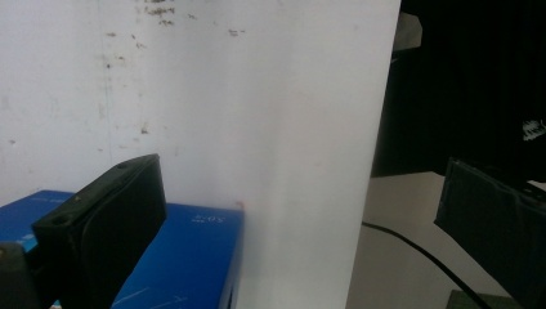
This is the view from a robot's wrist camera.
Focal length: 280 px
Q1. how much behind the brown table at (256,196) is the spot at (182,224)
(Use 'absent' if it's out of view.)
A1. absent

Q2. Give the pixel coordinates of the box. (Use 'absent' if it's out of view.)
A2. (187,256)

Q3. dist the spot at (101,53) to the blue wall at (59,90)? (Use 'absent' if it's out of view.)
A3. absent

